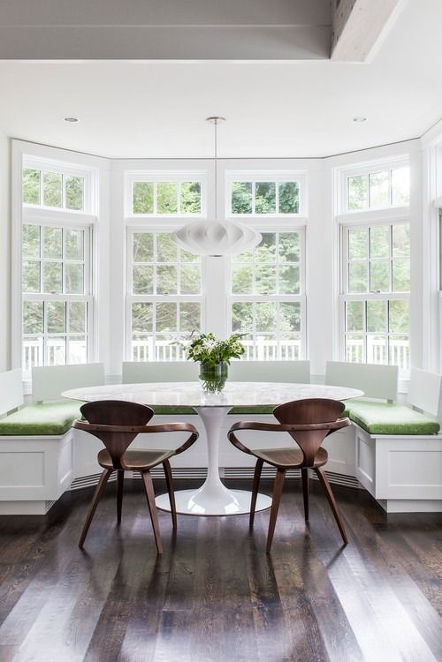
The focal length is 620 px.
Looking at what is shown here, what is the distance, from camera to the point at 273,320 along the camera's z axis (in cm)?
582

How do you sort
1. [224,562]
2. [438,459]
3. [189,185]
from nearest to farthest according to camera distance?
1. [224,562]
2. [438,459]
3. [189,185]

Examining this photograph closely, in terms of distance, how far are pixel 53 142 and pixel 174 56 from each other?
2016 mm

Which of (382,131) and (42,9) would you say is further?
(382,131)

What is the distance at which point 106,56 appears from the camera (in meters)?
3.53

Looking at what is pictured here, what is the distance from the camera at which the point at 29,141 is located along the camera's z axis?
5.15 metres

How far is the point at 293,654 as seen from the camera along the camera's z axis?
7.46 feet

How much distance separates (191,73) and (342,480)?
3.07 metres

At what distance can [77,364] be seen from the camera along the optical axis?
5.18 m

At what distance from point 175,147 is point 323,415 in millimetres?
2948

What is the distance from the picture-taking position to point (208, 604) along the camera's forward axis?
271 centimetres

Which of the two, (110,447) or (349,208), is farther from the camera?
(349,208)

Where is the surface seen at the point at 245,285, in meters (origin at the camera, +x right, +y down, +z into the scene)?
(0.23, -0.43, 5.83)

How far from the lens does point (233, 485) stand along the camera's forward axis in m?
4.74

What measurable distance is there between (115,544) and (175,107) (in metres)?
2.89

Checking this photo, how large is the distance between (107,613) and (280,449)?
1544mm

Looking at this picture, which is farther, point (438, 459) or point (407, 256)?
point (407, 256)

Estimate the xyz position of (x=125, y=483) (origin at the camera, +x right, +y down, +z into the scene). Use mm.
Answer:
(-734, 1178, 4816)

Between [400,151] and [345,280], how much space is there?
120 centimetres

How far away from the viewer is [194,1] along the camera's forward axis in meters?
3.46

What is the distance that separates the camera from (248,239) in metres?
4.31

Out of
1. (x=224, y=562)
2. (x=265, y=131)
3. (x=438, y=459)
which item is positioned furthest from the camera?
(x=265, y=131)

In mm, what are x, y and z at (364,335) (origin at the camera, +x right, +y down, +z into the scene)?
(1283, 43, 5570)
